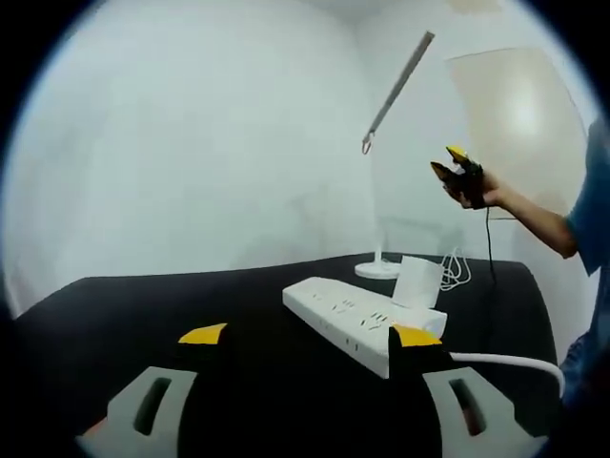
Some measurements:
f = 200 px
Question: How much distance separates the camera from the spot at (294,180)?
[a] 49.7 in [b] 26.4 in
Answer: [b]

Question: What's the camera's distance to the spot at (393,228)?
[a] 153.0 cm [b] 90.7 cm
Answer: [b]

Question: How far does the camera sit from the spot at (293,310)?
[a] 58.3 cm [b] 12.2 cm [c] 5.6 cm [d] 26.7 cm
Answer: [d]

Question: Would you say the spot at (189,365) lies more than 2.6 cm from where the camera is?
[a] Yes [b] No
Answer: [a]

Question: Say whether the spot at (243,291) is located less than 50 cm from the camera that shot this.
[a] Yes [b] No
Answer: [a]

